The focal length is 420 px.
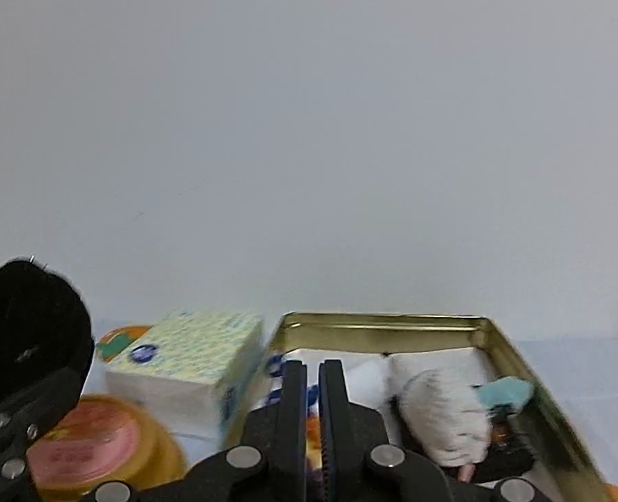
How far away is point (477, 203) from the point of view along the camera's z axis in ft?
1.406

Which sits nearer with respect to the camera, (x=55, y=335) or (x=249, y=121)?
(x=55, y=335)

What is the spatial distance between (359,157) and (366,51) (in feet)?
0.370

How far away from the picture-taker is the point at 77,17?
417mm

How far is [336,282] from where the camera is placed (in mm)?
479

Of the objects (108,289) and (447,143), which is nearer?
(447,143)

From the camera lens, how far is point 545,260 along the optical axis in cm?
43.7

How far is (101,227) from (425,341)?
0.416 m

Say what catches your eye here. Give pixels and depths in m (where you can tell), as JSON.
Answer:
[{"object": "wall", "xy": [303, 67], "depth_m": 0.411}, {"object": "rolled sock", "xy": [447, 413]}]

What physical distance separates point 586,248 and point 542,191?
0.096m

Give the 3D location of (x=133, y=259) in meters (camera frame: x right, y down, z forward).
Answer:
(-0.220, 0.010, 0.500)

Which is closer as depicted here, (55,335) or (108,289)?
(55,335)

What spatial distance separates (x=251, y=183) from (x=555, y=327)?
1.345 ft

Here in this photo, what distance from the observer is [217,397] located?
29.3cm

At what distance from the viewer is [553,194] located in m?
0.413

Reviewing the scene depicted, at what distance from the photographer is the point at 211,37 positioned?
41.2 centimetres

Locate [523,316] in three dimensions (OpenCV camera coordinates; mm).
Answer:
(259, 77, 458)

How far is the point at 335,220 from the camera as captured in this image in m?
0.458
